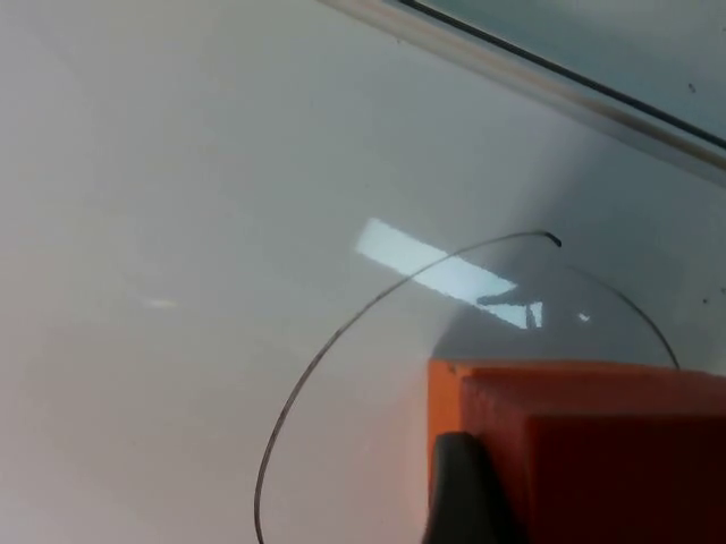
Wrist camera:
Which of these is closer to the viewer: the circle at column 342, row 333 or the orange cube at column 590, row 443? The orange cube is nearer.
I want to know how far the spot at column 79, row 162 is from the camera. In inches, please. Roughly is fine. Roughly 7 in from the viewpoint.
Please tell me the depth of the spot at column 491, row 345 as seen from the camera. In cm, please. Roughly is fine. 19 cm, roughly.
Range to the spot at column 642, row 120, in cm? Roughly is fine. The spot at column 642, row 120 sits about 20 cm away.
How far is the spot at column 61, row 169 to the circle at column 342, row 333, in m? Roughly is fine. Estimated: 0.09 m.
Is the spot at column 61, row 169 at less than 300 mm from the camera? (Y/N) Y
